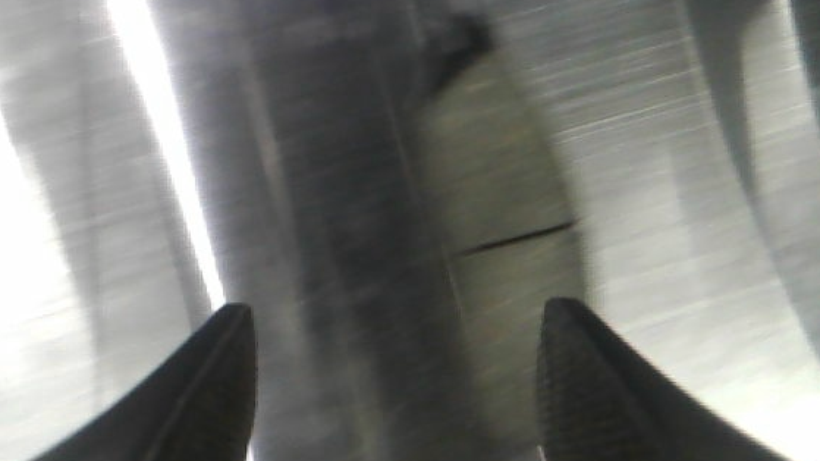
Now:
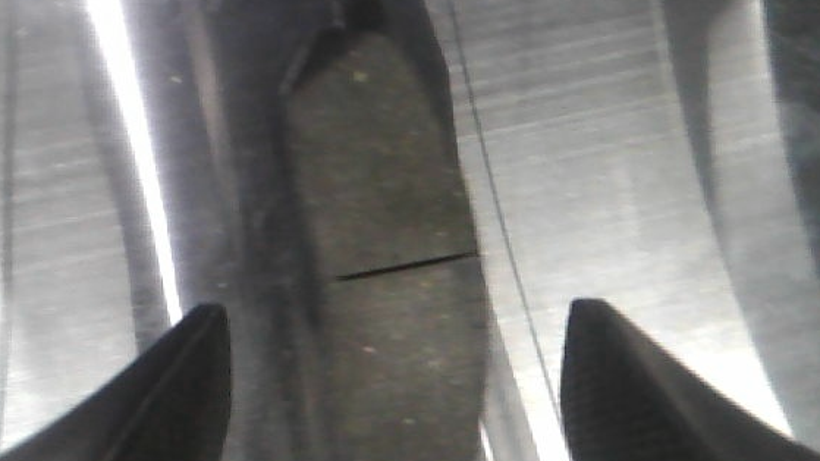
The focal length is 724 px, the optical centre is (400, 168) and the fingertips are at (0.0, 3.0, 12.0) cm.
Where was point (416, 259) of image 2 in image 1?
[528, 232]
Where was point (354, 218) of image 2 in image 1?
[479, 200]
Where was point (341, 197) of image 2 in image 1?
[469, 183]
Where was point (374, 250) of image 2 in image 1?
[496, 225]
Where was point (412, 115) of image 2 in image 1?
[520, 115]
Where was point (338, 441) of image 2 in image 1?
[473, 391]
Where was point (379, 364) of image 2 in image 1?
[503, 322]
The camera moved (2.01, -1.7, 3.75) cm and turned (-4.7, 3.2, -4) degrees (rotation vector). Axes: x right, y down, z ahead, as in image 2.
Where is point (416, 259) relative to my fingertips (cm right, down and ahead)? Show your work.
Same point in image 1: (528, 232)
Lens distortion: small
Without the rotation = (528, 232) rotated by (4.7, -3.2, 4) degrees = (484, 179)
Parallax in y = 179 - 259 = -80 px
Pixels from centre = 179 - 168 = 11 px
Depth = (focal length × move down - pixels from centre × move ahead) / parallax = (724 × (-1.7) - 11 × 3.75) / (-80) = (-1230.8 - 41.25) / (-80) = -1272.05 / (-80) = 15.9 cm
Right of the camera = (x - centre x) × depth / focal length = (416 - 400) × 15.9 / 724 = 0.4 cm
Down from the camera = (y - centre y) × depth / focal length = (259 - 168) × 15.9 / 724 = 2.0 cm
Offset = (right, down, depth) - fingertips = (0.4, 2.0, 15.9) - (0.0, 3.0, 12.0) = (0.4, -1.0, 3.9) cm
Between the fingers? no
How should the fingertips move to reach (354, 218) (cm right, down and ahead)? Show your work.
Same point in image 1: (479, 200)
Lens distortion: small
Without the rotation = (479, 200) rotated by (4.7, -3.2, 4) degrees = (438, 145)
Parallax in x = 438 - 354 = 84 px
Pixels from centre = 438 - 400 = 38 px
Depth = (focal length × move right - pixels from centre × move ahead) / parallax = (724 × 2.01 - 38 × 3.75) / 84 = (1455.24 - 142.5) / 84 = 1312.74 / 84 = 15.6 cm
Right of the camera = (x - centre x) × depth / focal length = (354 - 400) × 15.6 / 724 = -1.0 cm
Down from the camera = (y - centre y) × depth / focal length = (218 - 168) × 15.6 / 724 = 1.1 cm
Offset = (right, down, depth) - fingertips = (-1.0, 1.1, 15.6) - (0.0, 3.0, 12.0) = (-1.0, -1.9, 3.6) cm
Between the fingers? no
